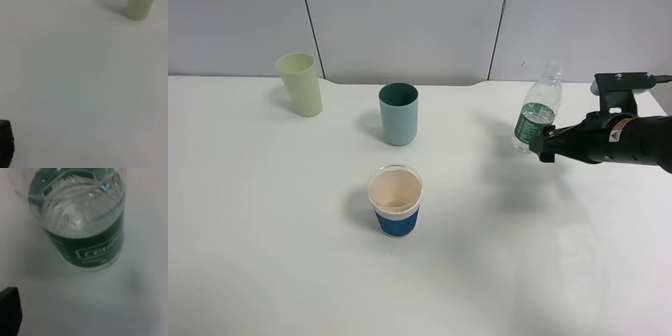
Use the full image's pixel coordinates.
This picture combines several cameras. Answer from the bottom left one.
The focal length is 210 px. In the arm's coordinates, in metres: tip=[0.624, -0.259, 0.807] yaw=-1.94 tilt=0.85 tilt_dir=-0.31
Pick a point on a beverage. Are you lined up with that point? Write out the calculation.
Beverage: pixel (74, 209)
Going straight down, the gripper lands at: (108, 322)
Error right in the picture ~ -0.028 m
Error up in the picture ~ 0.100 m
Picture right, in the arm's axes = (cos(yaw), sin(yaw)) = (cos(-1.94), sin(-1.94)) = (-0.361, -0.933)
Picture up, in the arm's axes = (-sin(yaw), cos(yaw)) = (0.933, -0.361)
Move = error right * picture right + error up * picture up = -0.028 * (-0.361, -0.933) + 0.100 * (0.933, -0.361) = (0.103, -0.010) m
New position = tip + move = (0.624, -0.259) + (0.103, -0.010) = (0.727, -0.269) m
Length of the move = sqrt(0.103**2 + (-0.010)**2) = 0.103 m
Lined up (within 0.02 m)? 0.103 >= 0.02, so no
